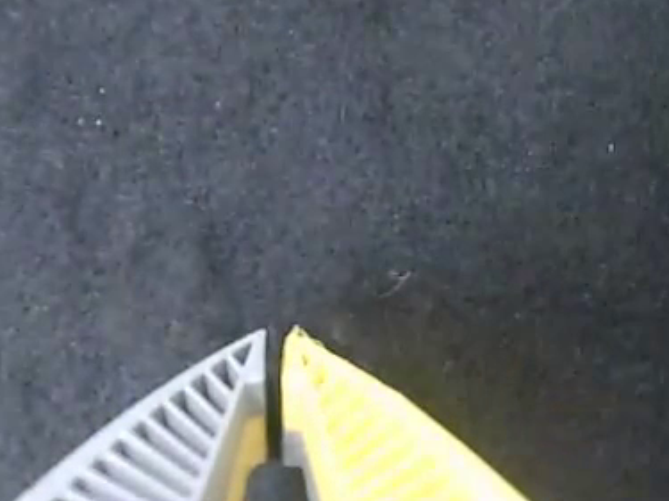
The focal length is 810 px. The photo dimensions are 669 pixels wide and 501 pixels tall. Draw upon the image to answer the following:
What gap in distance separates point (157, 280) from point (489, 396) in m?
0.059

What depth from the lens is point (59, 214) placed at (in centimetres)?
14.2

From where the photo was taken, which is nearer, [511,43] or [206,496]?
[206,496]

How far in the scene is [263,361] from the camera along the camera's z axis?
0.120 m

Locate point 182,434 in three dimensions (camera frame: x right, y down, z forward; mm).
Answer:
(-19, 24, 104)

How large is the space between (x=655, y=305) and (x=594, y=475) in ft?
0.095

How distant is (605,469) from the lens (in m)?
0.133

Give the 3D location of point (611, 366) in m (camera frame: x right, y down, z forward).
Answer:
(0.045, 0.019, 0.134)

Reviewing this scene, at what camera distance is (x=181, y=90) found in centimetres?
14.2

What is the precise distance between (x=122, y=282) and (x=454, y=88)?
0.066m

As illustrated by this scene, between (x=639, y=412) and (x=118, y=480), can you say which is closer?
(x=118, y=480)

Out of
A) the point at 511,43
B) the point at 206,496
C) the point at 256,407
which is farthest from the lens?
the point at 511,43

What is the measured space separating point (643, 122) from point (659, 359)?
39mm

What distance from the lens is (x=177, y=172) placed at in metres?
0.141

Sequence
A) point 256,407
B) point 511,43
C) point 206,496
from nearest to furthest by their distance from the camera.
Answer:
1. point 206,496
2. point 256,407
3. point 511,43

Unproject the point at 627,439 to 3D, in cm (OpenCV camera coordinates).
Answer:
(4.7, 3.0, 13.3)

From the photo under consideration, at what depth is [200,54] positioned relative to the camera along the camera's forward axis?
0.142 m

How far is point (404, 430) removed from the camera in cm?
10.3

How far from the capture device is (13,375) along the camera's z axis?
0.461 ft

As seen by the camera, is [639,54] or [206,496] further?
[639,54]

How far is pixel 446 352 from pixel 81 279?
0.064m

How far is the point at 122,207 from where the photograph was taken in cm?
14.1

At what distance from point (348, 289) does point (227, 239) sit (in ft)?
0.074
